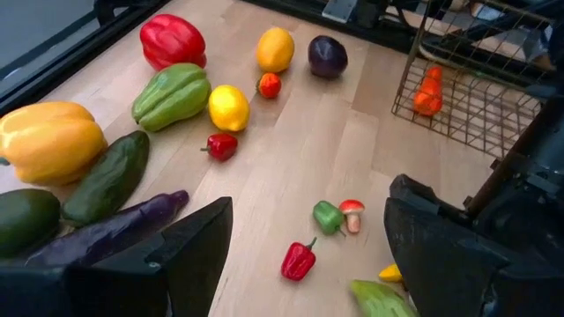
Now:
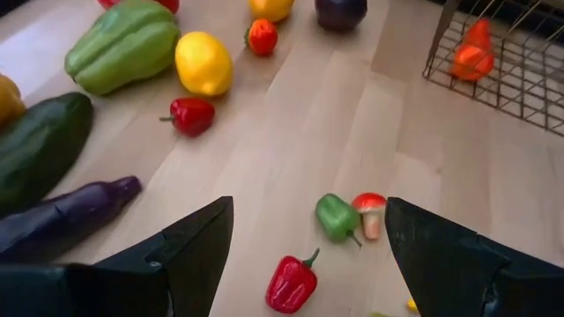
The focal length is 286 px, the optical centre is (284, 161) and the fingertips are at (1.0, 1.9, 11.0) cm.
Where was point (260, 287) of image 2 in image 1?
[276, 264]
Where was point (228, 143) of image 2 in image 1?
[248, 166]
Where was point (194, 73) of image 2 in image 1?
[223, 116]
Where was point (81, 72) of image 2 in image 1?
[143, 117]
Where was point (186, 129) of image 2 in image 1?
[218, 156]
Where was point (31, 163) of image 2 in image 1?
[118, 182]
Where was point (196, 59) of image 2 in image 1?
[225, 106]
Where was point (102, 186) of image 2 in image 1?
[165, 196]
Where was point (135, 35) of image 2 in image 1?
[182, 90]
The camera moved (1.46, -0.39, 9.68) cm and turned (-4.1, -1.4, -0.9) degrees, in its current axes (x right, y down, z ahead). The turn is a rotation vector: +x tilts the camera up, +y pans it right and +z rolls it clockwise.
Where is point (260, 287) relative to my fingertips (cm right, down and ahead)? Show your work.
Match in image 1: (276, 264)
Lens distortion: small
Corrected for the turn = (276, 264) rotated by (4.1, 1.4, 0.9) degrees = (282, 241)
Parallax in y = 241 − 287 = -46 px
Pixels from centre = 241 − 161 = 80 px
Depth = (focal length × move down − pixels from centre × move ahead) / parallax = (286 × (-0.39) − 80 × 9.68) / (-46) = (-111.54 − 774.4) / (-46) = -885.94 / (-46) = 19.3 cm
Right of the camera = (x − centre x) × depth / focal length = (260 − 284) × 19.3 / 286 = -1.6 cm
Down from the camera = (y − centre y) × depth / focal length = (287 − 161) × 19.3 / 286 = 8.5 cm
From the fingertips = (right, down, depth) − fingertips = (-1.6, 8.5, 19.3) − (1.0, 1.9, 11.0) = (-2.6, 6.6, 8.3) cm
Would the fingertips close on that exact spot? no
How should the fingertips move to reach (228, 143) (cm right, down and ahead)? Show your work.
Match in image 1: (248, 166)
Lens distortion: small
Corrected for the turn = (248, 166) rotated by (4.1, 1.4, 0.9) degrees = (255, 145)
Parallax in x = 255 − 228 = 27 px
Pixels from centre = 255 − 284 = -29 px
Depth = (focal length × move right − pixels from centre × move ahead) / parallax = (286 × 1.46 − (-29) × 9.68) / 27 = (417.56 − (-280.72)) / 27 = 698.28 / 27 = 25.9 cm
Right of the camera = (x − centre x) × depth / focal length = (228 − 284) × 25.9 / 286 = -5.1 cm
Down from the camera = (y − centre y) × depth / focal length = (143 − 161) × 25.9 / 286 = -1.6 cm
From the fingertips = (right, down, depth) − fingertips = (-5.1, -1.6, 25.9) − (1.0, 1.9, 11.0) = (-6.1, -3.5, 14.9) cm
Would the fingertips close on that exact spot? no
